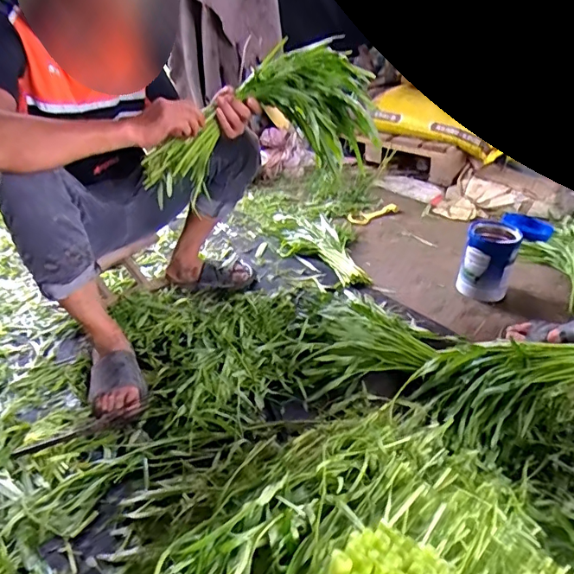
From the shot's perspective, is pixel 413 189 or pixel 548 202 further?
pixel 413 189

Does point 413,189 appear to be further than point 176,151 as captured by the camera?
Yes

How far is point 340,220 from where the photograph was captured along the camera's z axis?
5.999ft

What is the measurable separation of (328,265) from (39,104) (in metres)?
0.883

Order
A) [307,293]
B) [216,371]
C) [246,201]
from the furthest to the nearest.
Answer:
[246,201]
[307,293]
[216,371]

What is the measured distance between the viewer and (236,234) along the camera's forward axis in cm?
170.2

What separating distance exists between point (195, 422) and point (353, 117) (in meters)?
0.716

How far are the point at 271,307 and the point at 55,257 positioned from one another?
22.71 inches

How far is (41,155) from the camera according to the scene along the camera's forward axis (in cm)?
84.3

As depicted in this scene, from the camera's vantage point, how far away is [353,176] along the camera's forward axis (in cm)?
218.1

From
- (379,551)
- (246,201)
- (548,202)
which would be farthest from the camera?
(246,201)

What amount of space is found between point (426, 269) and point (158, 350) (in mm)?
829

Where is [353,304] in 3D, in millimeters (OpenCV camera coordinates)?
(162, 43, 1189)

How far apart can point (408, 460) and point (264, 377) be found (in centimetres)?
43.8

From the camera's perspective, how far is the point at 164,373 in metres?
1.157

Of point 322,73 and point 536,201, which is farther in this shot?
point 536,201

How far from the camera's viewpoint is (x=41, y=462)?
938 millimetres

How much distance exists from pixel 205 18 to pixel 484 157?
1448 millimetres

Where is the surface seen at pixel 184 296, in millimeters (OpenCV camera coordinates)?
(-305, 27, 1442)

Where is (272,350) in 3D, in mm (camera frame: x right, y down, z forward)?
(-35, 156, 1192)

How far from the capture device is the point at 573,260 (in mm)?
1427

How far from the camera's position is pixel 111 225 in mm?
1244

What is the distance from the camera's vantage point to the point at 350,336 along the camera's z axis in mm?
1119
